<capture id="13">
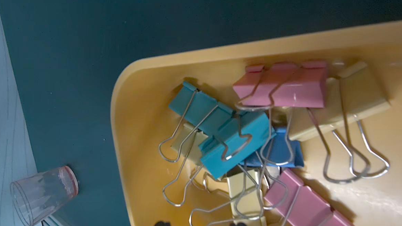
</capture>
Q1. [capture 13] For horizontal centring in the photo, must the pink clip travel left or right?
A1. left

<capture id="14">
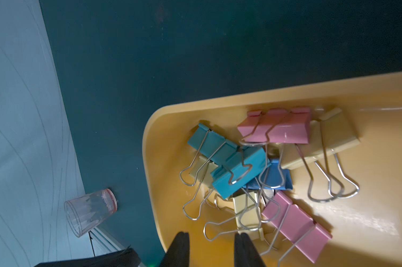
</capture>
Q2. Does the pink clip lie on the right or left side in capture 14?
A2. right

